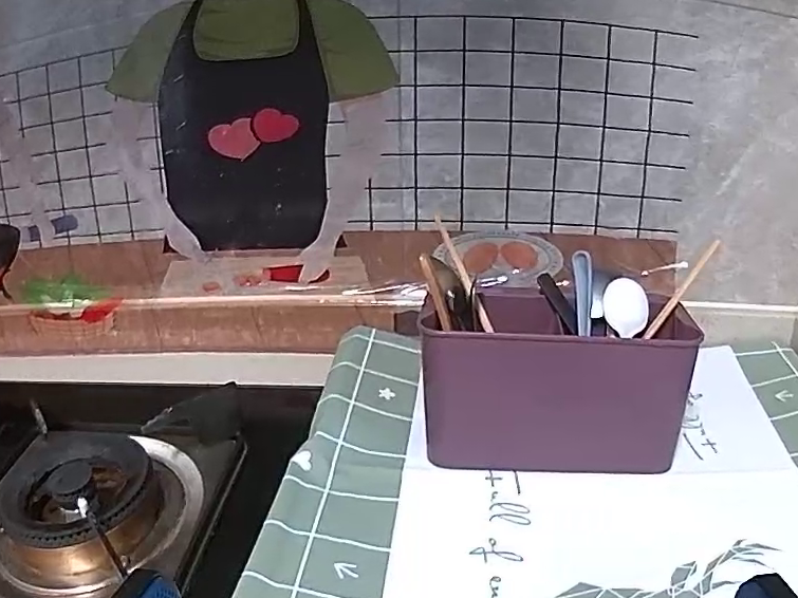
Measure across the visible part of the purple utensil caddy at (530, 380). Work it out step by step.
True span ≈ 18.2 cm
Endpoints: (422, 376), (689, 386)
Span in pixels = √((689 − 422)² + (386 − 376)²) = 267 px
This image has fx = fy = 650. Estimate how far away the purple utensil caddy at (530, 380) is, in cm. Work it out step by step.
Distance from the camera = focal length × true span ÷ span in pixels = 650 × 18.2 ÷ 267 = 44.3 cm
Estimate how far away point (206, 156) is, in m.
0.545
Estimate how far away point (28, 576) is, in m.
0.339
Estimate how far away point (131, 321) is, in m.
0.613
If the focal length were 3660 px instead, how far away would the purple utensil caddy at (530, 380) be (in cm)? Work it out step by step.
Distance from the camera = focal length × true span ÷ span in pixels = 3660 × 18.2 ÷ 267 = 249.5 cm
